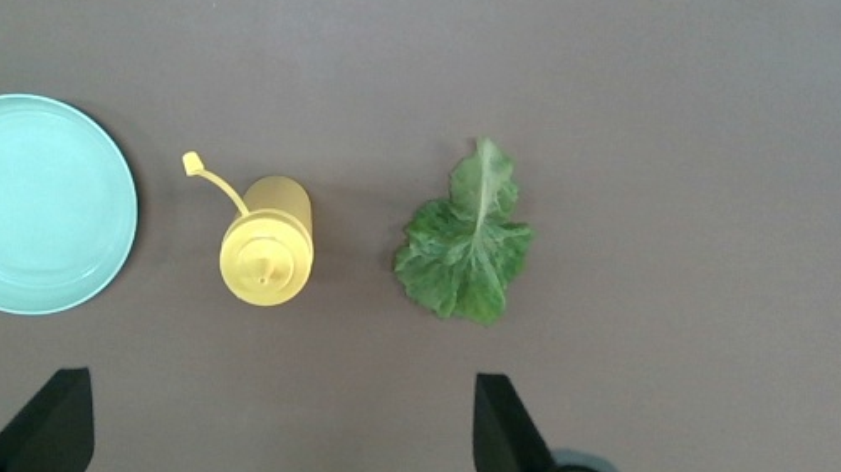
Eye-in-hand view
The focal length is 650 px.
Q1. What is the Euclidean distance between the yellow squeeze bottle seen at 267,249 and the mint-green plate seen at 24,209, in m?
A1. 0.288 metres.

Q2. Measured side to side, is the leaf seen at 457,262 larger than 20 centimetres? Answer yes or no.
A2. No.

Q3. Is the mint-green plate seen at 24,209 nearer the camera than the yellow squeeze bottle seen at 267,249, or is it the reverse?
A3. The yellow squeeze bottle.

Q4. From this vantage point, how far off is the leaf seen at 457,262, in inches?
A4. 22.7 inches.

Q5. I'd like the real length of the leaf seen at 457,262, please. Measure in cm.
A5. 15.5 centimetres.

